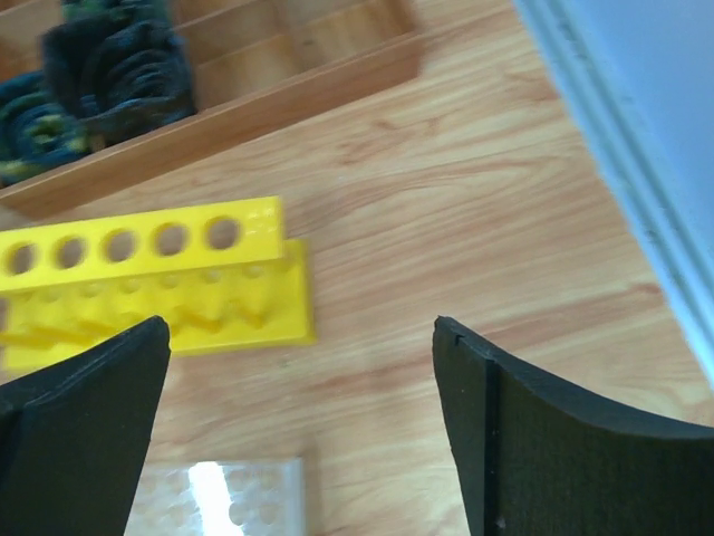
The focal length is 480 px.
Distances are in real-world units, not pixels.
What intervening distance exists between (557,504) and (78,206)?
41.0 centimetres

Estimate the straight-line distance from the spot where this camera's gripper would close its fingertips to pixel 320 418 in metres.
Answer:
0.20

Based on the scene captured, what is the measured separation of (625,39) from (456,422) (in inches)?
16.19

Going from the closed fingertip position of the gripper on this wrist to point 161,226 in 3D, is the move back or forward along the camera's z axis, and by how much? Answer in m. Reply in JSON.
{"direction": "forward", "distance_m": 0.127}

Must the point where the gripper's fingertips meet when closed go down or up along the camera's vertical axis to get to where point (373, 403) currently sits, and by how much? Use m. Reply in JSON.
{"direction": "down", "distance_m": 0.075}

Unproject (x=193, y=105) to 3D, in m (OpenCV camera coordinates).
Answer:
(-0.119, -0.118, 0.339)

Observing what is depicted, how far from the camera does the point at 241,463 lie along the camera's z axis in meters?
0.32

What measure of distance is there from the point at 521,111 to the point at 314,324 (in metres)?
0.23

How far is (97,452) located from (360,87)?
1.129ft

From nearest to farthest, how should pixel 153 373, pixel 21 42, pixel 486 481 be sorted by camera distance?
pixel 486 481 < pixel 153 373 < pixel 21 42

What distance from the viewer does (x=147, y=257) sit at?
27.0 centimetres

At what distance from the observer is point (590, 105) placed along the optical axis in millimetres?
410

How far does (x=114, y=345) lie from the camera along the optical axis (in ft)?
0.36

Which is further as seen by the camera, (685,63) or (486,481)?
(685,63)

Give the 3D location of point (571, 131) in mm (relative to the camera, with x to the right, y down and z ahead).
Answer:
(165, -106, 382)

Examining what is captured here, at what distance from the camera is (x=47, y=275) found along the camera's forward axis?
270mm

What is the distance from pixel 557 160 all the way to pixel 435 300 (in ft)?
0.47

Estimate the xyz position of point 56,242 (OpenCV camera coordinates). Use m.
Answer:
(-0.183, -0.015, 0.276)

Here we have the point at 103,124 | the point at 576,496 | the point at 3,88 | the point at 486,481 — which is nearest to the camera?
the point at 576,496

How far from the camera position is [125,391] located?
0.361 feet

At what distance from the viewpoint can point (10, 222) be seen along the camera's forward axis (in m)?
0.38

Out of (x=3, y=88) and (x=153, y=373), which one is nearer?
(x=153, y=373)

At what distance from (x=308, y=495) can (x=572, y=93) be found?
0.37m

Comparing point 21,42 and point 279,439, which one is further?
point 21,42

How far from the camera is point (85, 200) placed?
0.38 m

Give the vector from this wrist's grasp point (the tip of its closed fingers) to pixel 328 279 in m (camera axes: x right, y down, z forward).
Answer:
(-0.004, -0.010, 0.209)

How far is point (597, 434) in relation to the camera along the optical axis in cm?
6.4
